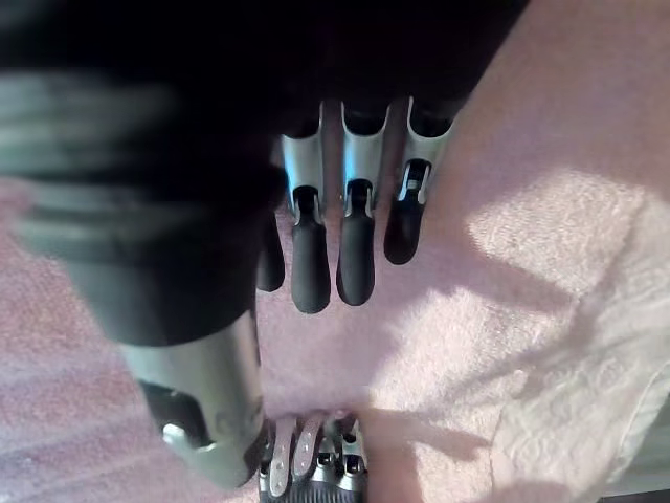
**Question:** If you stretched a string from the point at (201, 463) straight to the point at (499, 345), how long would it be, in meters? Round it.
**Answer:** 0.16 m

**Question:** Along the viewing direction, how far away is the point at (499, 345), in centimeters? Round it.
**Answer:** 17 cm

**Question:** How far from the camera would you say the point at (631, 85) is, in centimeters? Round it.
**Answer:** 10 cm

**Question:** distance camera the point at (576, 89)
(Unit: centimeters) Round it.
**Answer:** 10 cm

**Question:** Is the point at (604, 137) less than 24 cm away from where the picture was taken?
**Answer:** Yes

